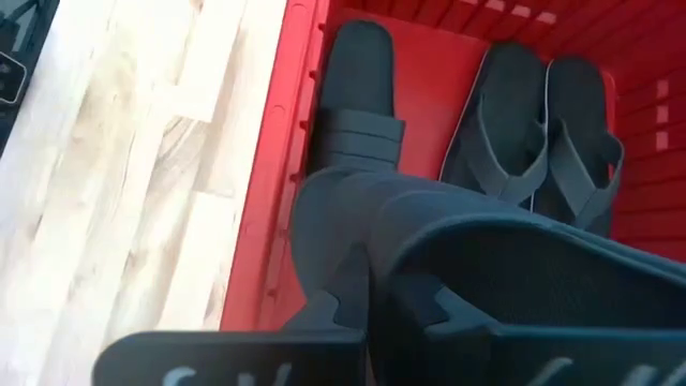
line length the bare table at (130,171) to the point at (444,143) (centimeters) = 35.9
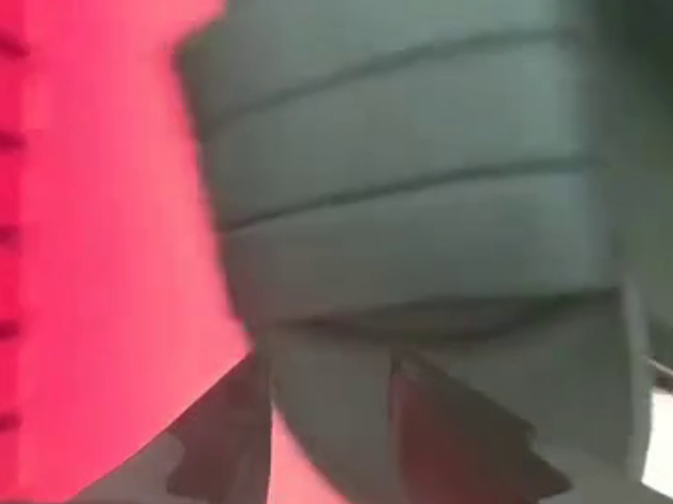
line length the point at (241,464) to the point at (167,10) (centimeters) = 18.4
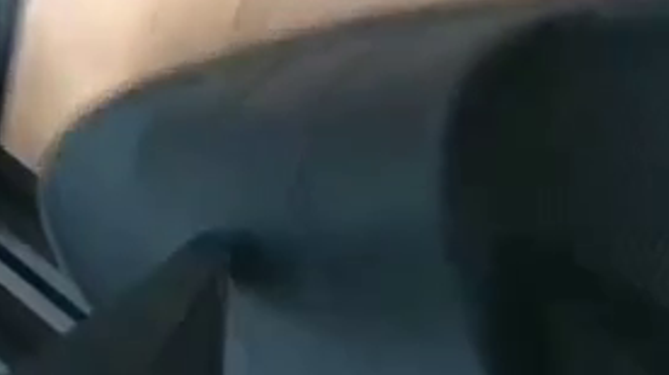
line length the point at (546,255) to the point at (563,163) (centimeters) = 2.2
